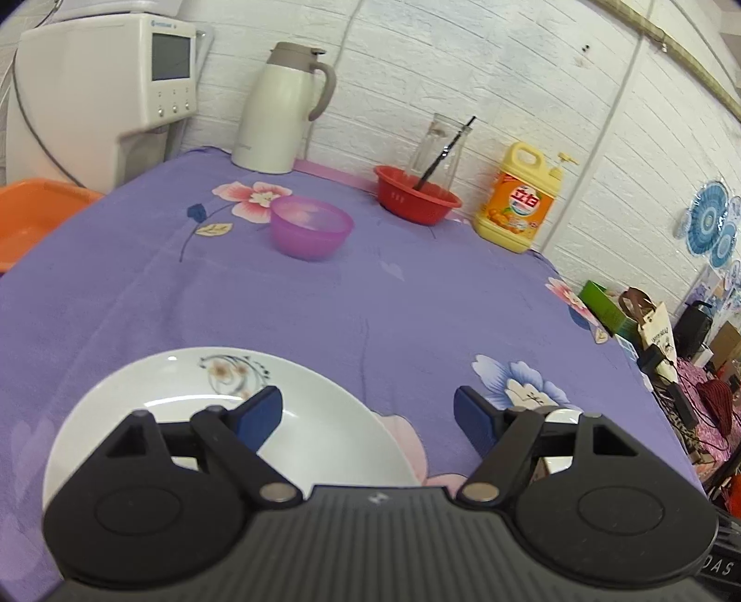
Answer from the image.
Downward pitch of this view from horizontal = 32 degrees
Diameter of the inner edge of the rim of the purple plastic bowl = 9.2 centimetres
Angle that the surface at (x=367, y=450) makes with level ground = 51 degrees
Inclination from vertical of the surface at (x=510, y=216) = 0 degrees
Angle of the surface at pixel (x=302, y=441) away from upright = 65 degrees
